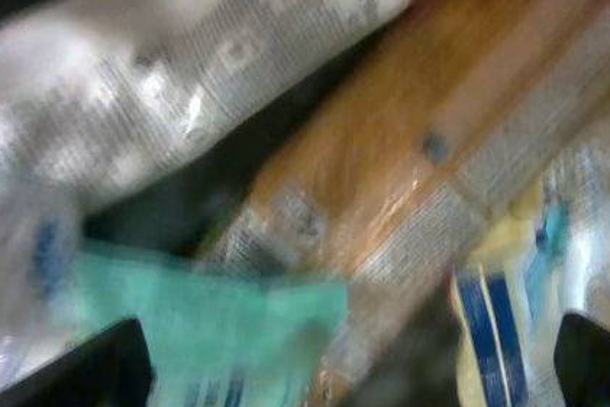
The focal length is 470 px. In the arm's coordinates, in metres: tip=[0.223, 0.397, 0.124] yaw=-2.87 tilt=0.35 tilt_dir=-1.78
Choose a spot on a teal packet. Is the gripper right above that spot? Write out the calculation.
Teal packet: at (239, 333)
Going straight down, the gripper lands at: (320, 247)
Error right in the image ≈ -0.027 m
Error up in the image ≈ -0.023 m
Image right, in the arm's axes = (cos(yaw), sin(yaw)) = (cos(-2.87), sin(-2.87)) = (-0.963, -0.268)
Image up, in the arm's axes = (-sin(yaw), cos(yaw)) = (0.268, -0.963)
Move = error right * image right + error up * image up = -0.027 * (-0.963, -0.268) + (-0.023) * (0.268, -0.963) = (0.020, 0.029) m
Goal = tip + move = (0.223, 0.397) + (0.020, 0.029) = (0.243, 0.426) m
Length of the move = sqrt(0.020^2 + 0.029^2) = 0.035 m
Lined up (within 0.02 m)? 0.035 >= 0.02, so no
